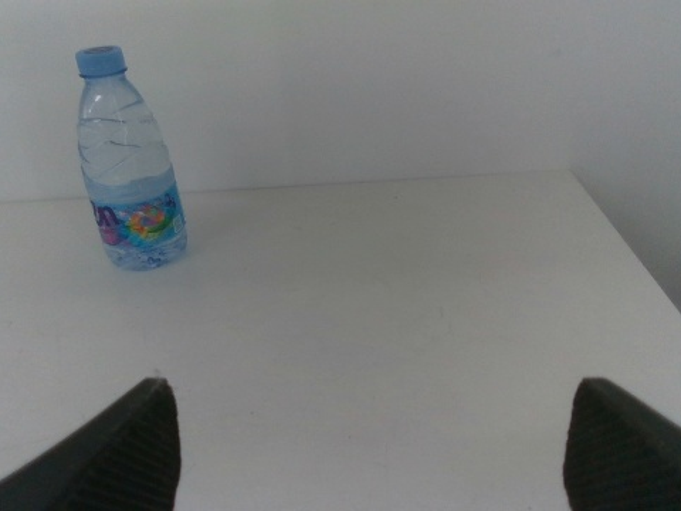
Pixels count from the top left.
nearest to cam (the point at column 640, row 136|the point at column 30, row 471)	the point at column 30, row 471
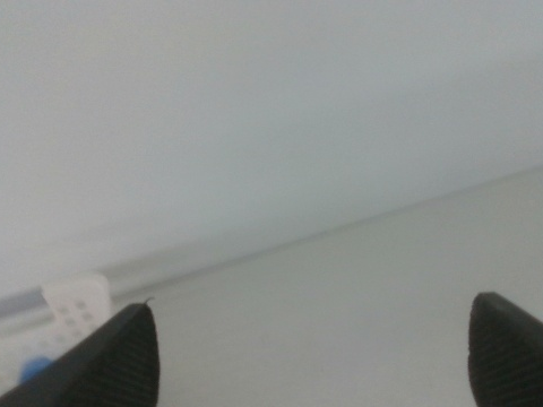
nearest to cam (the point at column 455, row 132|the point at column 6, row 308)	the point at column 6, row 308
